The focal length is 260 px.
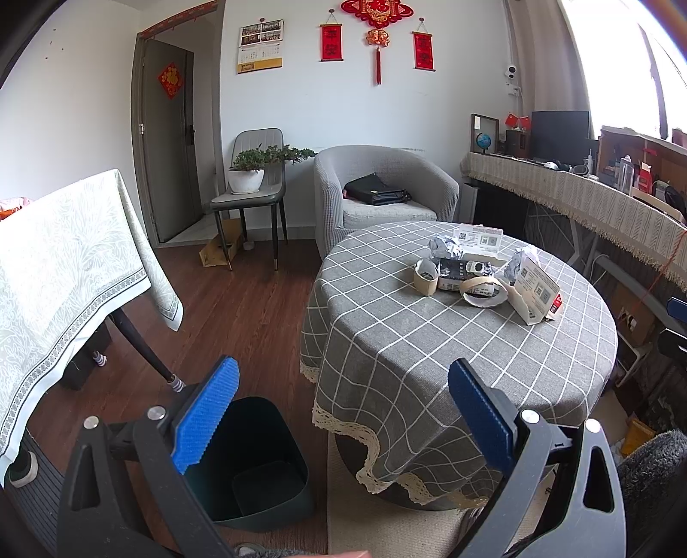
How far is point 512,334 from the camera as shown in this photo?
239 millimetres

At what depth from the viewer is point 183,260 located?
167.1cm

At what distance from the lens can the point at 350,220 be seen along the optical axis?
1189mm

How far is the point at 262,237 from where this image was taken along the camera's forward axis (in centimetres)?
188.7

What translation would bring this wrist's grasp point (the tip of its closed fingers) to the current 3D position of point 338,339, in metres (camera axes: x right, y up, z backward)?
(-0.003, -0.022, -0.137)

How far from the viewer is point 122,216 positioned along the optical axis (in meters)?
0.404

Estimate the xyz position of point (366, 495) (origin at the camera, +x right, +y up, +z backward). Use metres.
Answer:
(0.059, -0.509, -0.483)

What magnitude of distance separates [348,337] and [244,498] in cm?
56.4

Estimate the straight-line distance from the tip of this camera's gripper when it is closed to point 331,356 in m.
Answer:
0.152

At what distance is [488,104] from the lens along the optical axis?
1364mm

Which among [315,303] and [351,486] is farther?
[351,486]

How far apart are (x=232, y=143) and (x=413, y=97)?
1277 mm

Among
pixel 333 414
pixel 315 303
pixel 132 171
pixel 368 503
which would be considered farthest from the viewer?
pixel 132 171

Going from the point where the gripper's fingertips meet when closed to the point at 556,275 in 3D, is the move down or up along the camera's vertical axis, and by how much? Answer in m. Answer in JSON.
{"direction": "up", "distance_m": 0.051}

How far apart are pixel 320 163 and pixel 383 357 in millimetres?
1206

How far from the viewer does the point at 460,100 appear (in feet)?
4.514

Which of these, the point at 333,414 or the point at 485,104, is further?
the point at 485,104

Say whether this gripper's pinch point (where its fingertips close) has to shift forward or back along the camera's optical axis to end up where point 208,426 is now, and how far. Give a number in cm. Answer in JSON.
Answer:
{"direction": "back", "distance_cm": 5.3}

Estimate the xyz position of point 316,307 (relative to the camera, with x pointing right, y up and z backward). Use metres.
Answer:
(-0.035, -0.032, -0.368)

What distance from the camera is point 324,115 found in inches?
58.07

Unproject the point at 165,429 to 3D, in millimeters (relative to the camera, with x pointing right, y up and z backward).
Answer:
(-56, -46, -60)

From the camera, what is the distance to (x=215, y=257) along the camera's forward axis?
156.7 cm

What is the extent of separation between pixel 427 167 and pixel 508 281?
118.0 cm

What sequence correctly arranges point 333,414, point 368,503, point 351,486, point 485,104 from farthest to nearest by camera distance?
point 485,104, point 351,486, point 368,503, point 333,414

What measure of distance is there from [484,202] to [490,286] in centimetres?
151.1

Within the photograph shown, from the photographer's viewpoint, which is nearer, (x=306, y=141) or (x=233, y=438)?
(x=233, y=438)

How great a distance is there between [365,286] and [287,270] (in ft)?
3.939
